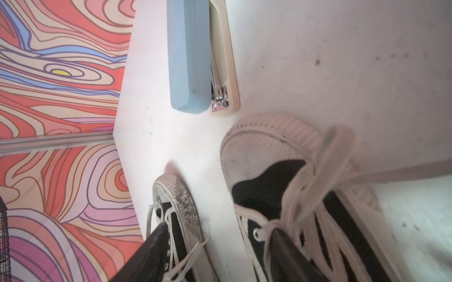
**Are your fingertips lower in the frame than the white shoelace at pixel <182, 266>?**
no

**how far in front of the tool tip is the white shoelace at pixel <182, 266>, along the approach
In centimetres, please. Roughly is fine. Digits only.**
6

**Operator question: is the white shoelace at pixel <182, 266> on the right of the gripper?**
no

